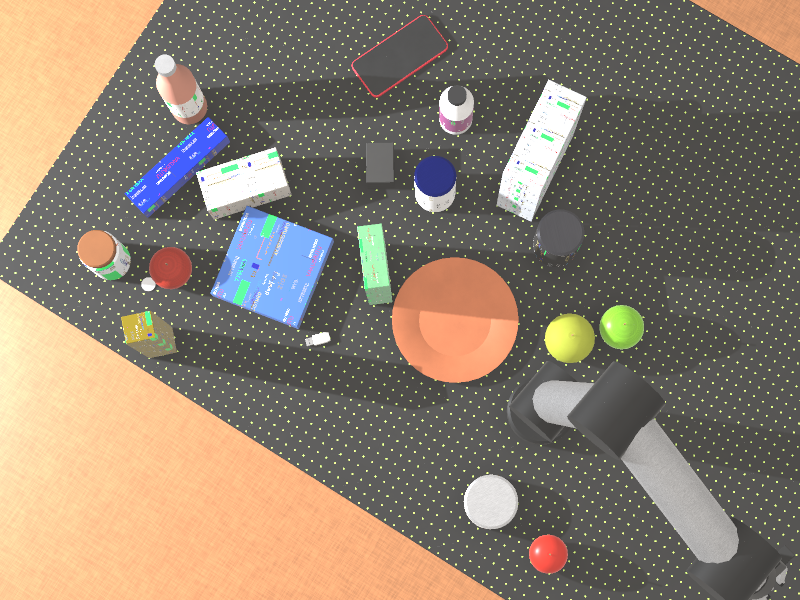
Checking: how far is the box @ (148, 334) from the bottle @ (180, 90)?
0.39 m
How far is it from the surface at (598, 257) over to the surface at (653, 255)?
0.09 m
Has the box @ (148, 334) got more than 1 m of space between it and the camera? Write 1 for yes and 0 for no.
1
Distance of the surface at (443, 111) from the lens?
2.36 m
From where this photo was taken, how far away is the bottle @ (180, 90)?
2.32 m
